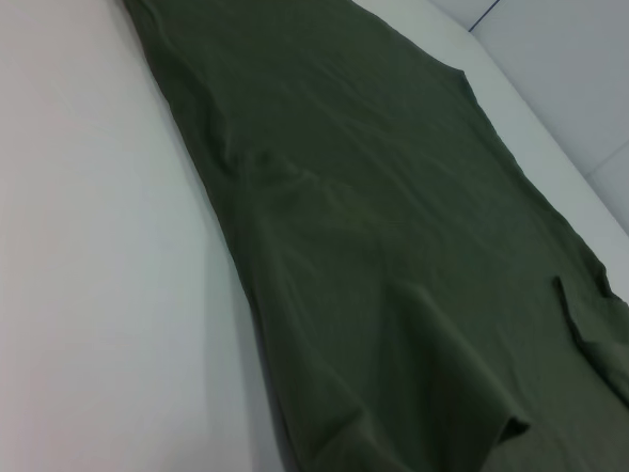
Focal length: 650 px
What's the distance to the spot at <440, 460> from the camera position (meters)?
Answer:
0.273m
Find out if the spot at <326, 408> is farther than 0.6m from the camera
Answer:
no
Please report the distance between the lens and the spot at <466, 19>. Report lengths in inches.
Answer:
48.3in
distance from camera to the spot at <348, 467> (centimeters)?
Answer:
23.0cm
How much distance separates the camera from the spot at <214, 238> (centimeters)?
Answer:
28.5cm
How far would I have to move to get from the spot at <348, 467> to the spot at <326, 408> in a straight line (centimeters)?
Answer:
2.2cm
